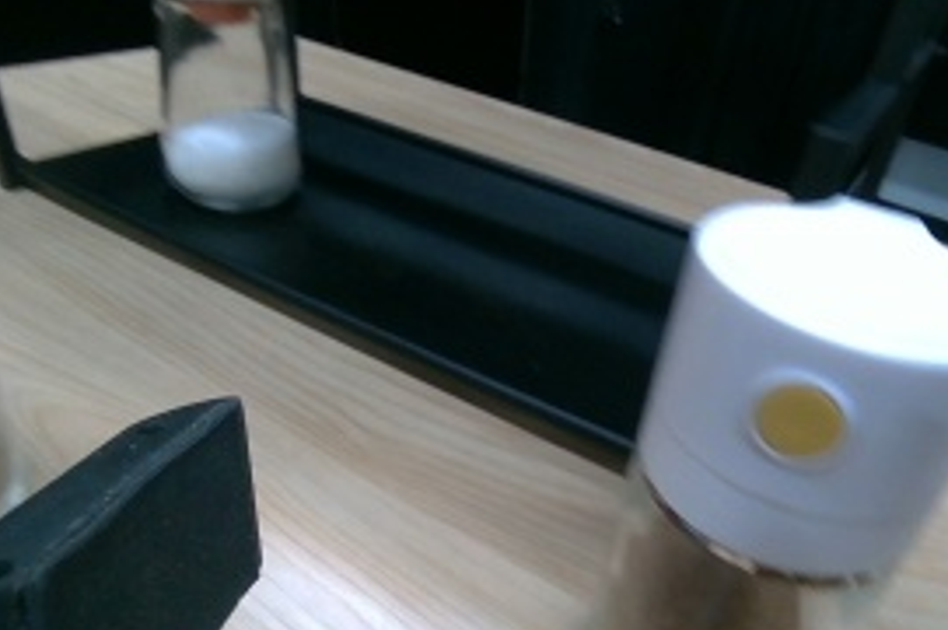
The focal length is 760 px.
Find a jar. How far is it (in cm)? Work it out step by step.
Location: (229, 148)
Edge pixels: (163, 84), (292, 73)
Apparent size = √((292 − 163)² + (84 − 73)²) = 129 px
Real size ≈ 5.8 cm
Distance from the camera = focal length × real size / apparent size = 760 × 5.8 / 129 = 34.2 cm
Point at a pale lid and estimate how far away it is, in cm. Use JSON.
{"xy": [848, 341], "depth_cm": 11.4}
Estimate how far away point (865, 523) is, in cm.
13.0
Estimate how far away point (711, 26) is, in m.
1.956
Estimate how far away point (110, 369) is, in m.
0.287
